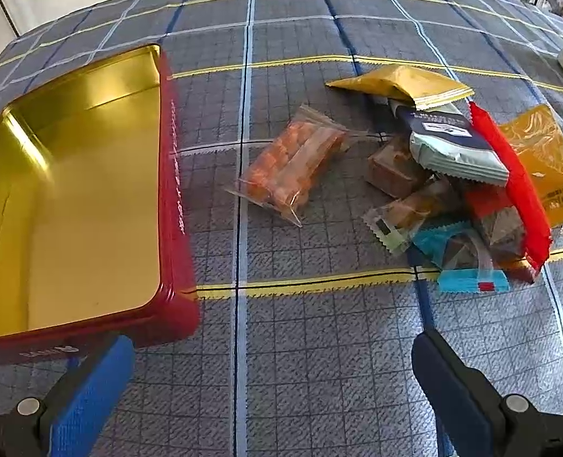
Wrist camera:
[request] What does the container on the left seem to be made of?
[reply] It seems to be made of shiny metal.
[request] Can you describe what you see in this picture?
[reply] A red container with a gold interior sits on a dark plaid cloth, with an orange-filled clear packet near the middle and a pile of assorted wrapped snacks on the right, seen between your gripper's fingers.
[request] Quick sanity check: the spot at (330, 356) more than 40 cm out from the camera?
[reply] No.
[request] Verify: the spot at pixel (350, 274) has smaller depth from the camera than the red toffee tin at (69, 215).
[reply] Yes.
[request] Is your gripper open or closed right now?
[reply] It's open.
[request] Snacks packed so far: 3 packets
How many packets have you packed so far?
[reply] 3 packets
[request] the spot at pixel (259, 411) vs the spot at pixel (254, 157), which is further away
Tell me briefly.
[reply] I think the spot at pixel (254, 157).
